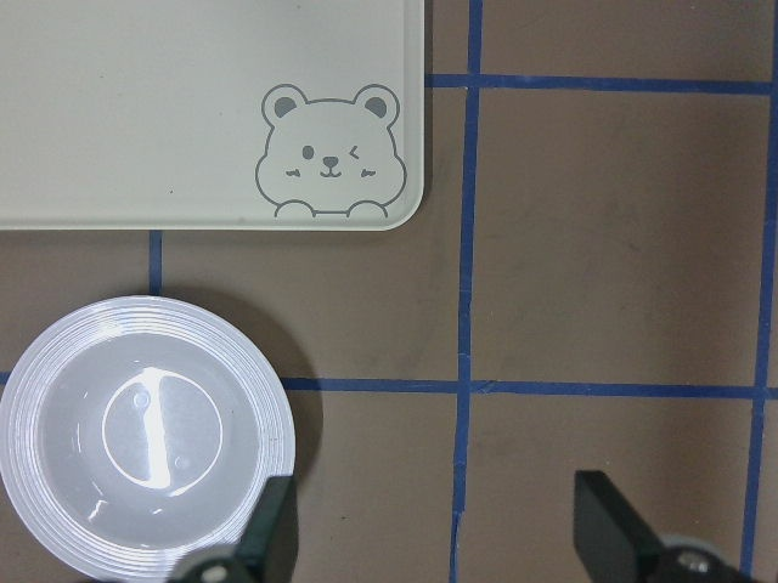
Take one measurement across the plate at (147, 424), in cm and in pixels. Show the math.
Actual span ≈ 22.2 cm
Edge pixels: (12, 503), (269, 365)
Apparent span = √((269 - 12)² + (503 - 365)²) = 292 px
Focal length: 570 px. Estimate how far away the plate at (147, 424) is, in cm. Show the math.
Depth = focal length × actual span / apparent span = 570 × 22.2 / 292 = 43.3 cm
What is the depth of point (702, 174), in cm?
43.6
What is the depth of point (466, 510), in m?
0.457
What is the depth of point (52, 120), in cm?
43.0
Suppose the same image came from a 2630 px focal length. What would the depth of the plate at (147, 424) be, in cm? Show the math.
Depth = focal length × actual span / apparent span = 2630 × 22.2 / 292 = 200.0 cm
